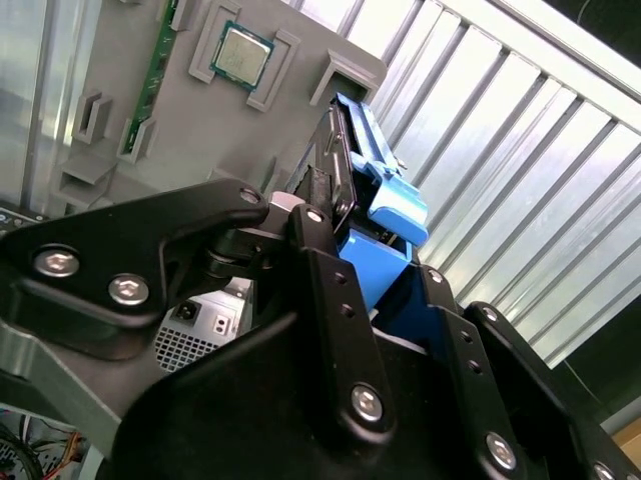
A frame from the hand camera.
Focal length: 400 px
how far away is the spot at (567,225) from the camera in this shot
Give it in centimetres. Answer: 38.6 cm
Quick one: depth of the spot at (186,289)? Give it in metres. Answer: 0.101 m
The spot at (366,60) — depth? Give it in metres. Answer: 0.300 m
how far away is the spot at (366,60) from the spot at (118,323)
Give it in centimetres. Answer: 28.8 cm
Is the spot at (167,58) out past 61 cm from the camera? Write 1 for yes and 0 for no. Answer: 0
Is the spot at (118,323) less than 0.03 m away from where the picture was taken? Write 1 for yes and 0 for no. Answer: 0
